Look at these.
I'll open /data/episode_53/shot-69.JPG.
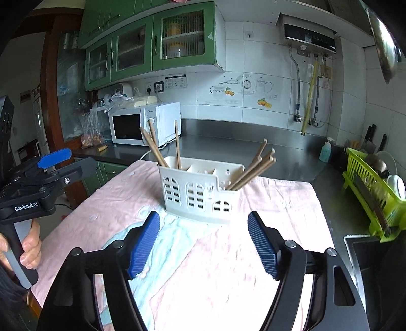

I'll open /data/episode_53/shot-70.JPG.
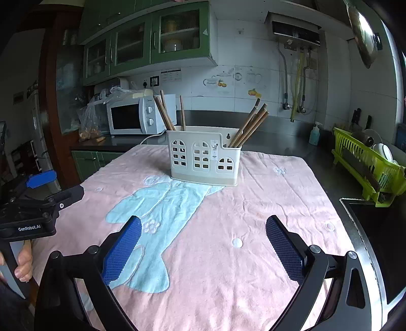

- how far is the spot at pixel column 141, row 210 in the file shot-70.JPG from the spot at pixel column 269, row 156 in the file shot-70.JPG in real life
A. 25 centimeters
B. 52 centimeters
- B.
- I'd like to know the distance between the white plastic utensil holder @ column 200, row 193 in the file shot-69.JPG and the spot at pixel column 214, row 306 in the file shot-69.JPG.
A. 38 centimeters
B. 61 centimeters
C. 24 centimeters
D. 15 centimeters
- C.
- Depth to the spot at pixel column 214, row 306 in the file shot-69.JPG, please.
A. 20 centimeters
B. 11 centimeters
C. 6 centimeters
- A.
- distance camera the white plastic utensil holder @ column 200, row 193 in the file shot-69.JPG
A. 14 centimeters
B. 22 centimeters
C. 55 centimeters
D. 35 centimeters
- D.
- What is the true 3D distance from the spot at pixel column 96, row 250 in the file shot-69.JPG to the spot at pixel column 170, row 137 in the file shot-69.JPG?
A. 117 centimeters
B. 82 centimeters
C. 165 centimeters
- B.
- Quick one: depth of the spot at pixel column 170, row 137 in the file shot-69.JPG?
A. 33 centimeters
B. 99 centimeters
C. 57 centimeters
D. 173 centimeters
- B.
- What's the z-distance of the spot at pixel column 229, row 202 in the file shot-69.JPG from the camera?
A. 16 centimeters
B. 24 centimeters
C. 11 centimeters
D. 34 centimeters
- D.
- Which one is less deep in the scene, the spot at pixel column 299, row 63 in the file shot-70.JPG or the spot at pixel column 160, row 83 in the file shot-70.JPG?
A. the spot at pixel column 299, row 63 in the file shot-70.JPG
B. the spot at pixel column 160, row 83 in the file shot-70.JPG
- A.
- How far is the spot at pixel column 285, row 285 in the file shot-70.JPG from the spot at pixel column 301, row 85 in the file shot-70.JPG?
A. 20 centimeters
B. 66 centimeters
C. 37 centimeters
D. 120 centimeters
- D.
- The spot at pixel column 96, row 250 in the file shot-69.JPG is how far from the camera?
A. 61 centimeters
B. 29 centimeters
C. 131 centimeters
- B.
